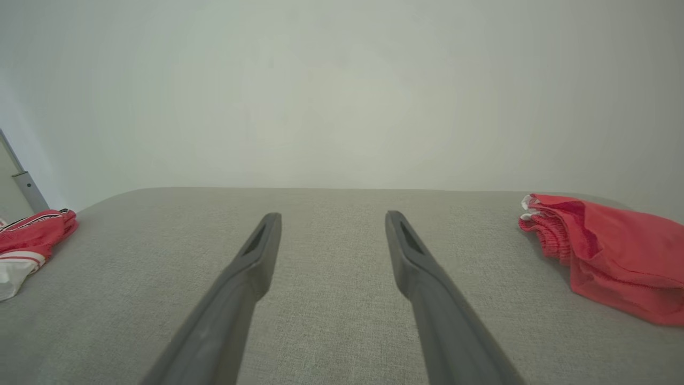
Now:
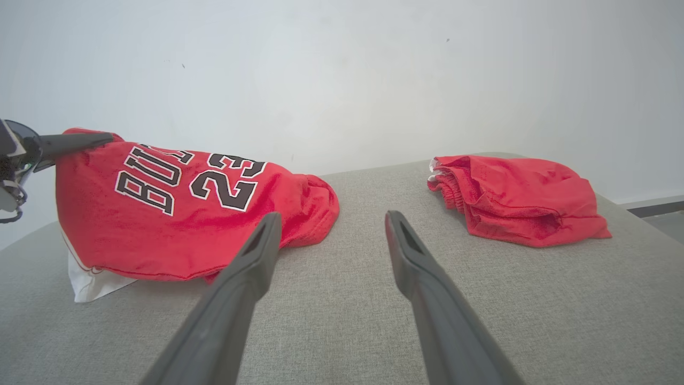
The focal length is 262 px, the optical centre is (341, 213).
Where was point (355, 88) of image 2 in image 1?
[440, 105]
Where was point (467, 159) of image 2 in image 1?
[579, 205]
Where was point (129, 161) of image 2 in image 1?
moved
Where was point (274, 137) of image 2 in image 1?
[347, 144]
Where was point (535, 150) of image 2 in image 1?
[633, 199]
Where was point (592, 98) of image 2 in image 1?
out of view
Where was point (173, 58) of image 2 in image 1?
[267, 57]
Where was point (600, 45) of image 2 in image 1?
out of view
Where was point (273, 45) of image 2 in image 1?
[364, 54]
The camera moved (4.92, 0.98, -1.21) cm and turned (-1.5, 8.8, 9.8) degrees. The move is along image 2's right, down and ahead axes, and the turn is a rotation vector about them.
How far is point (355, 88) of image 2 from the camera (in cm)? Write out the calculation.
Match in image 1: (440, 105)
Lens distortion: small
Corrected for the turn = (440, 105) rotated by (1.5, -8.8, -9.8) degrees = (378, 90)
Shift in x = 378 - 355 = 23 px
Pixels from centre = 378 - 341 = 37 px
Depth = (focal length * move right - pixels from centre * move ahead) / shift = (262 * 4.92 - 37 * (-1.21)) / 23 = (1289.04 - (-44.77)) / 23 = 1333.81 / 23 = 58.0 cm
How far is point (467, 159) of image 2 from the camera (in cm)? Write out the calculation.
Match in image 1: (579, 205)
Lens distortion: too large to triangulate
Depth by eye ≈ 31.5 cm
